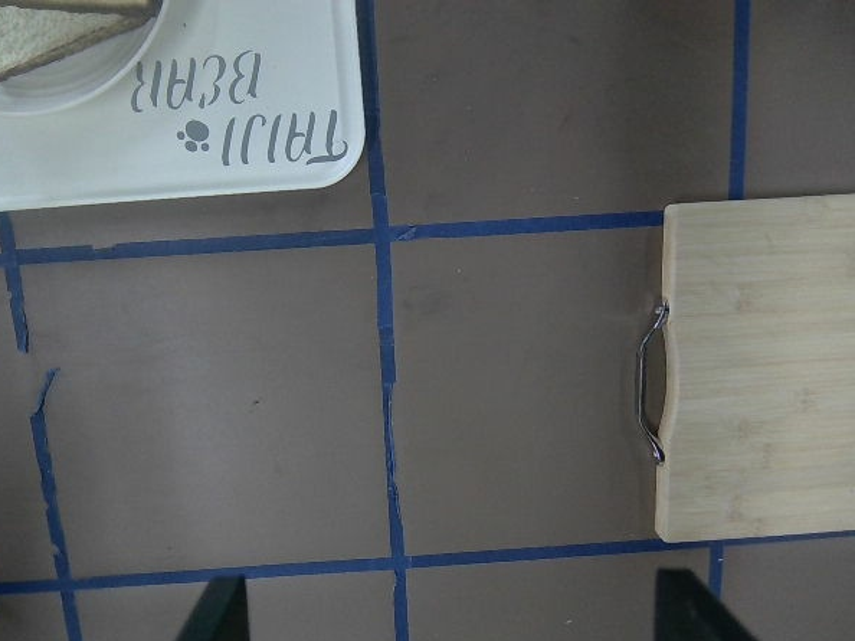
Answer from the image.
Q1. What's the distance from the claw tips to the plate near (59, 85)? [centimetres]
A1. roughly 40.3 centimetres

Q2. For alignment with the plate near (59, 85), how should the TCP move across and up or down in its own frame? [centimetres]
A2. 22.3 centimetres left / 19.0 centimetres up

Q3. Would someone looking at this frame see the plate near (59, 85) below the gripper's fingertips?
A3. no

